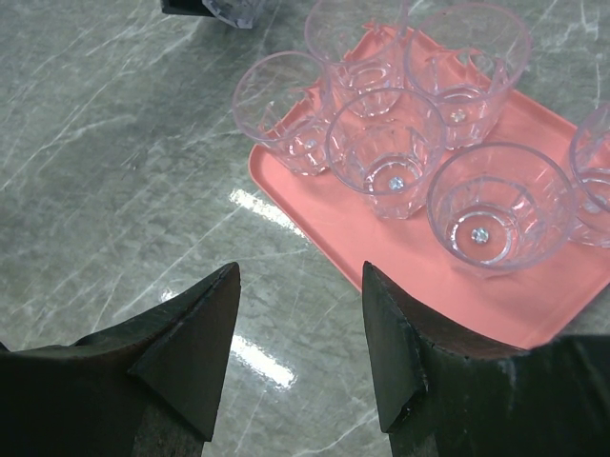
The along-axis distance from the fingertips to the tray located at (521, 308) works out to 5.4 centimetres.
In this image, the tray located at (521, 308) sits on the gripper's right.
